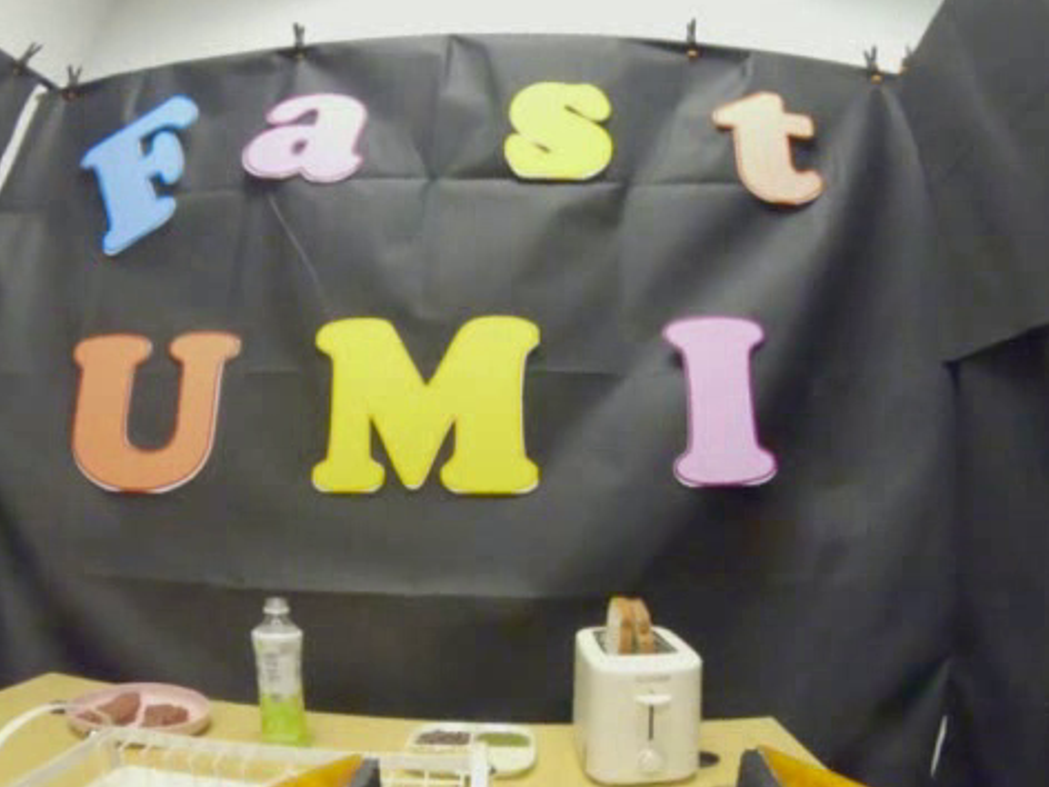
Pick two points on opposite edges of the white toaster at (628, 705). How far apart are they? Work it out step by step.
True size ≈ 13.7 cm
Edges: (574, 705), (698, 705)
Size in pixels = 698 - 574 = 124 px
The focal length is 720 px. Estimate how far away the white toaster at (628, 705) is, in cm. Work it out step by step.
Depth = focal length · true size / size in pixels = 720 · 13.7 / 124 = 79.5 cm
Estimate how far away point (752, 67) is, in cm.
123.1
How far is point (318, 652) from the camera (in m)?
1.054
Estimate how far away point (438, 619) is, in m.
1.080
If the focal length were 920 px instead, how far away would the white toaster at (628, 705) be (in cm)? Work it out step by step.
Depth = focal length · true size / size in pixels = 920 · 13.7 / 124 = 101.6 cm
